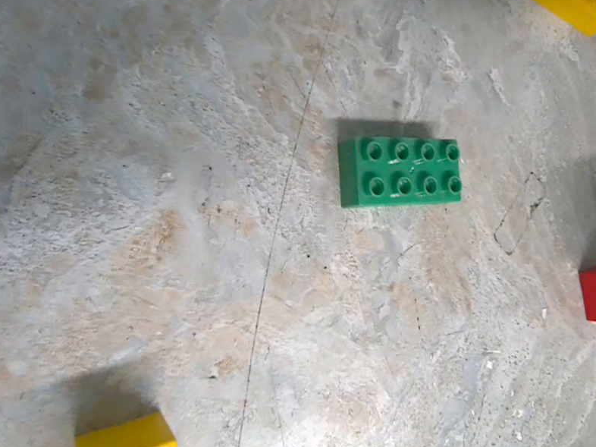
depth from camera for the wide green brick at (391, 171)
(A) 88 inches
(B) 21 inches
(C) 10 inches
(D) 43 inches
C
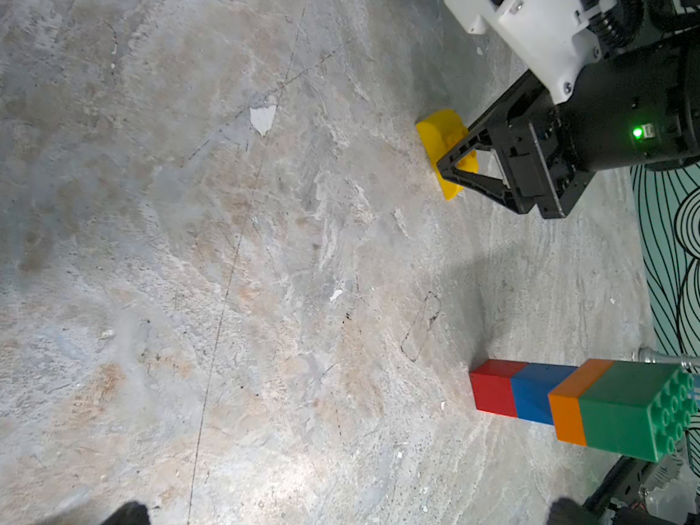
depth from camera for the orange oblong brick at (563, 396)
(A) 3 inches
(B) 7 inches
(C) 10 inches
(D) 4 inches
C
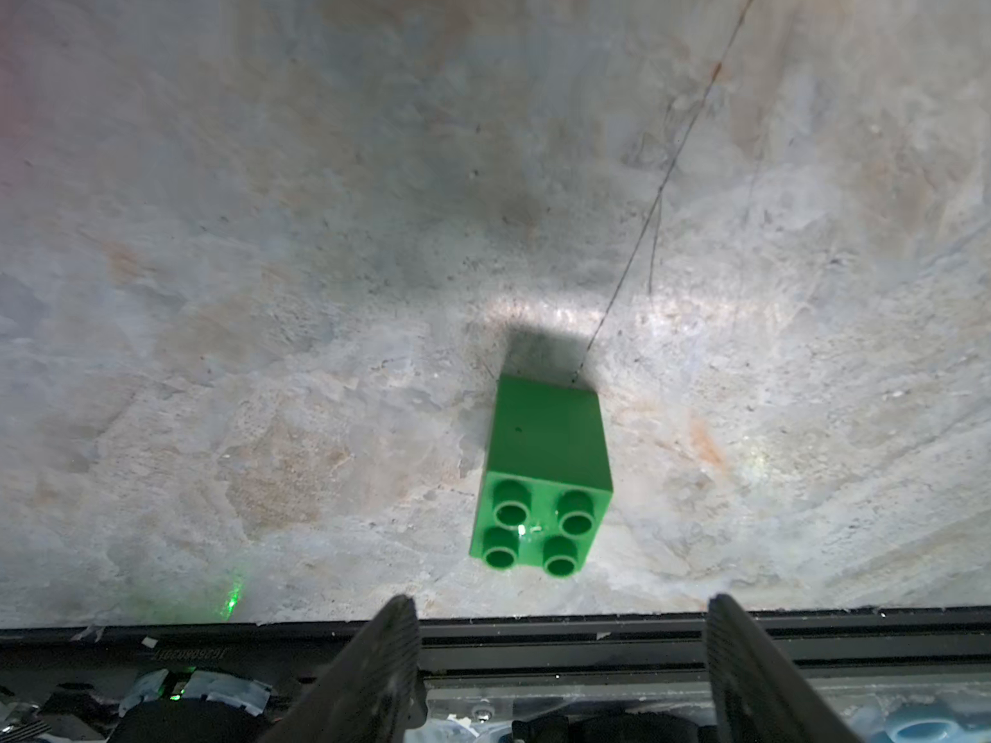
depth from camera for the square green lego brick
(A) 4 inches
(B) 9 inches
A
